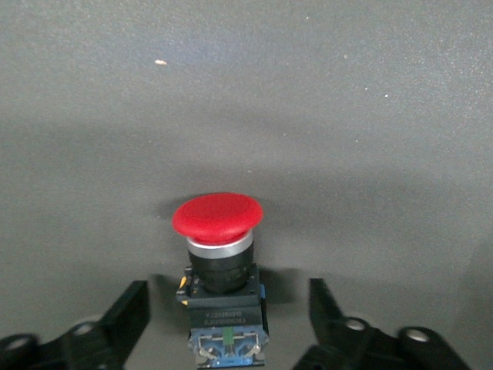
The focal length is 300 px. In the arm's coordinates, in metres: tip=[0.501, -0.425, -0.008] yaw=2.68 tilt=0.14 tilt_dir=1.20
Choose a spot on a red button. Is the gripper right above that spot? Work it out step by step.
Red button: pixel (218, 217)
Spot straight below the gripper: (230, 301)
Offset right in the picture ≈ -0.001 m
Offset up in the picture ≈ 0.058 m
Picture right, in the arm's axes = (cos(yaw), sin(yaw)) = (cos(2.68), sin(2.68)) = (-0.895, 0.445)
Picture up, in the arm's axes = (-sin(yaw), cos(yaw)) = (-0.445, -0.895)
Move = offset right × picture right + offset up × picture up = -0.001 × (-0.895, 0.445) + 0.058 × (-0.445, -0.895) = (-0.025, -0.052) m
New position = tip + move = (0.501, -0.425) + (-0.025, -0.052) = (0.476, -0.477) m
Distance to move = √((-0.025)² + (-0.052)²) = 0.058 m
Lined up (within 0.02 m)? 0.058 ≥ 0.02, so no
